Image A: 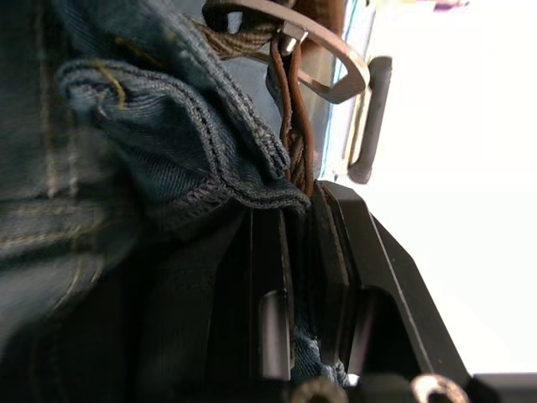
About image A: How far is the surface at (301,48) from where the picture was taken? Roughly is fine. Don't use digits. three inches
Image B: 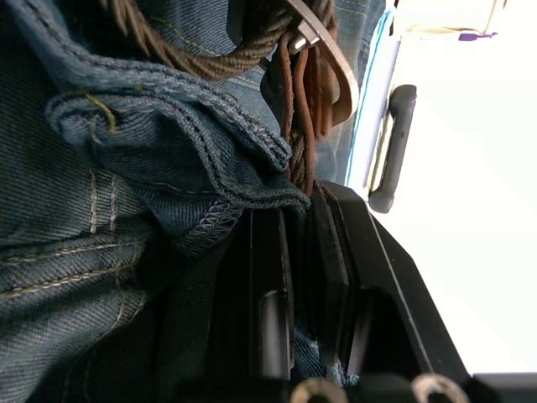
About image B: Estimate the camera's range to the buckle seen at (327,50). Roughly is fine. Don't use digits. three inches
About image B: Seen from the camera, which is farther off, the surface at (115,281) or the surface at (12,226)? the surface at (115,281)
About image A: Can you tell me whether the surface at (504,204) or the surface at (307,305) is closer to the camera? the surface at (307,305)
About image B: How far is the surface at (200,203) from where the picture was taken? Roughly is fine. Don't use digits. three inches
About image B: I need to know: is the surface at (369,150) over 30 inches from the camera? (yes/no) no
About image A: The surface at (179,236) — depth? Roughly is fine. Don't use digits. four inches
